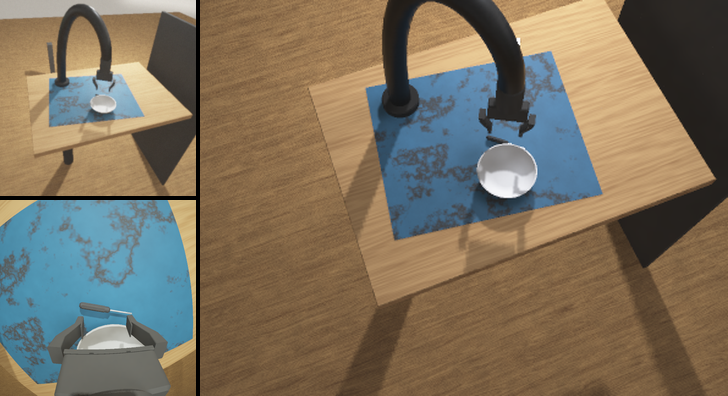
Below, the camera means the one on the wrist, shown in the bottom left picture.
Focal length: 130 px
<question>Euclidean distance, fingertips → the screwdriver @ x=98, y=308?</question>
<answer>about 0.043m</answer>
